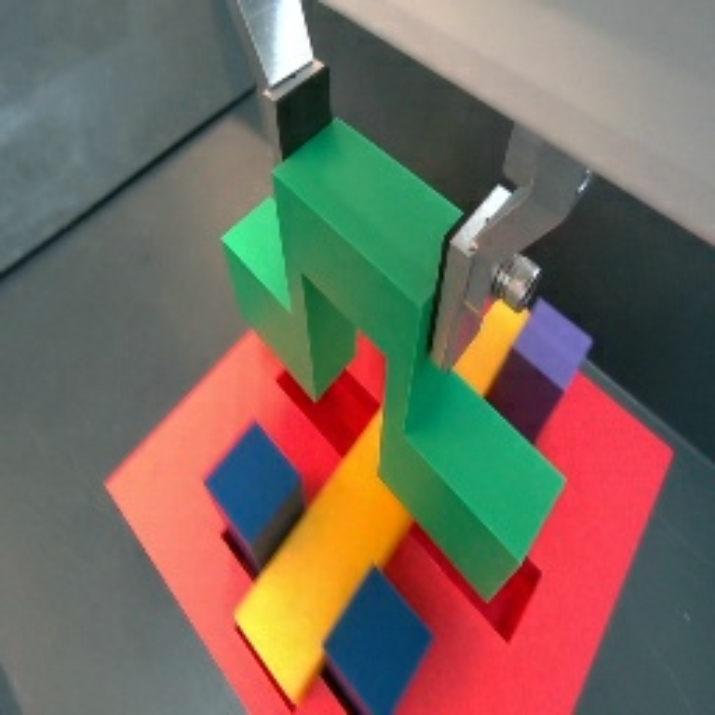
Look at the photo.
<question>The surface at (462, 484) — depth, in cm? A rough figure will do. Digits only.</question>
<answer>15</answer>
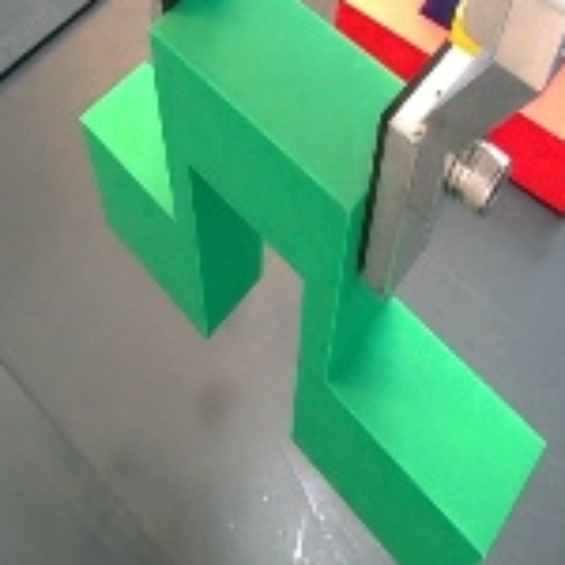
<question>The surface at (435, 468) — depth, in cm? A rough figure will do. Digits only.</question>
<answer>15</answer>
